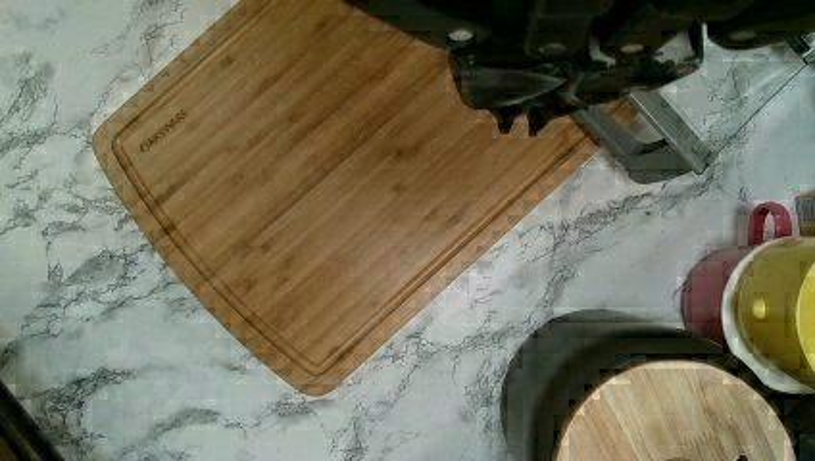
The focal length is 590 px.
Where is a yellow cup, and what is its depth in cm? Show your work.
Location: (779, 308)
Endpoints: (767, 242), (767, 385)
Apparent size = 385 − 242 = 143 px
True size ≈ 9.7 cm
Distance from the camera = focal length × true size / apparent size = 590 × 9.7 / 143 = 40.0 cm
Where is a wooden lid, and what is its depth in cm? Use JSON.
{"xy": [664, 413], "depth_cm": 35.7}
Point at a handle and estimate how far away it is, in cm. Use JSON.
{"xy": [644, 145], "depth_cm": 47.3}
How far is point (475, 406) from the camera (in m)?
0.502
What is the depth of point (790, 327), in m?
0.352
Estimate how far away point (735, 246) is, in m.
0.493
